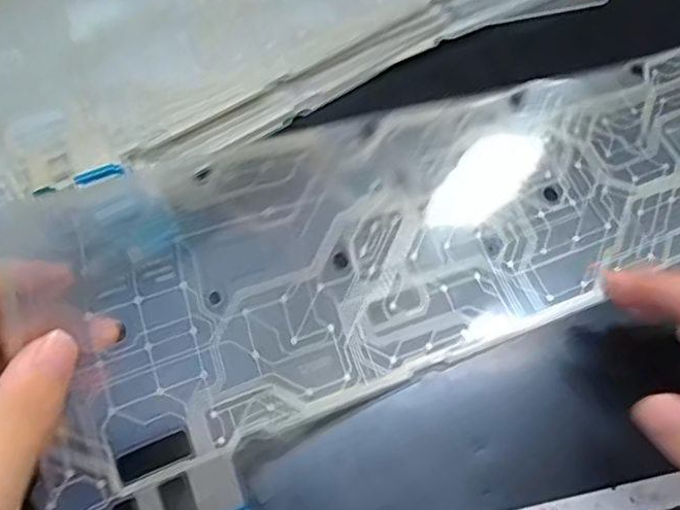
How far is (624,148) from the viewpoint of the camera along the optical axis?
0.36 m

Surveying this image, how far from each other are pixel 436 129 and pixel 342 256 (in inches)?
3.32

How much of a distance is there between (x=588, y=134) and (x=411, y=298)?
14.4 centimetres

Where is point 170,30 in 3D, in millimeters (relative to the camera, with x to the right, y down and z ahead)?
(-96, -126, 383)

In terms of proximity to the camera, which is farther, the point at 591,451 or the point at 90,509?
the point at 591,451

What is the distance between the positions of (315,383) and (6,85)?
243mm

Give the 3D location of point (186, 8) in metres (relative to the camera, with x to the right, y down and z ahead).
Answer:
(-0.088, -0.139, 0.389)

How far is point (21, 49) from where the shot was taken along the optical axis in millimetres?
379

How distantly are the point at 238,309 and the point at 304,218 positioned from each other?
4.9cm

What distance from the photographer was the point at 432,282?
0.32 m

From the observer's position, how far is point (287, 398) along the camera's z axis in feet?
0.91

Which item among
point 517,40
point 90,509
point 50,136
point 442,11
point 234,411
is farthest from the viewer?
point 517,40

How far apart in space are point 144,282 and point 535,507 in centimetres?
18.8

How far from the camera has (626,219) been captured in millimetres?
341

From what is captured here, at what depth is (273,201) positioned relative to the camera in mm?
271

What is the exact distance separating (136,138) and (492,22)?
0.725 ft

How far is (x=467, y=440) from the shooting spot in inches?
11.33

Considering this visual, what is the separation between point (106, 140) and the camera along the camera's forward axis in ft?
1.15

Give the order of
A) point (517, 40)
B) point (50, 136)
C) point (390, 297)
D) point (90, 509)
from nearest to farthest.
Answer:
1. point (90, 509)
2. point (390, 297)
3. point (50, 136)
4. point (517, 40)

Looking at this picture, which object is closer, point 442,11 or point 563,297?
point 563,297

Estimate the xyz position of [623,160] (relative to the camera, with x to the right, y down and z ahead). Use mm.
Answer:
(153, -50, 360)

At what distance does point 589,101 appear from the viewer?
37.0 cm

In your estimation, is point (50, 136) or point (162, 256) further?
point (50, 136)
